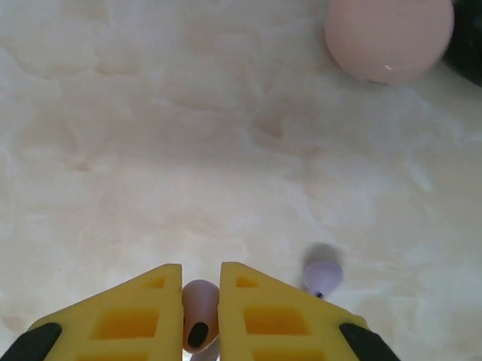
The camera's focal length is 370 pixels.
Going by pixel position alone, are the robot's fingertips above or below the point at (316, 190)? Below.
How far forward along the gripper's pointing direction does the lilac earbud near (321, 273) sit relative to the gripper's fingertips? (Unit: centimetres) 4.6 centimetres.
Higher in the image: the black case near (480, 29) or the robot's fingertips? The black case near (480, 29).
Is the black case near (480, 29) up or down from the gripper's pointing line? Up.
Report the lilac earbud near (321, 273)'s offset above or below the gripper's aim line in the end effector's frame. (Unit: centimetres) 4.4 centimetres down.
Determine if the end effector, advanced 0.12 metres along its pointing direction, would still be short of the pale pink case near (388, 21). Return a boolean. False
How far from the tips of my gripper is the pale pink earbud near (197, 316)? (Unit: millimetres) 12 millimetres.
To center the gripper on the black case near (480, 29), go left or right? Right.
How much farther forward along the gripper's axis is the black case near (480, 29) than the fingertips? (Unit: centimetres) 8.0 centimetres.
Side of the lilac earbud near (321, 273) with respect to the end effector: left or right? Right.
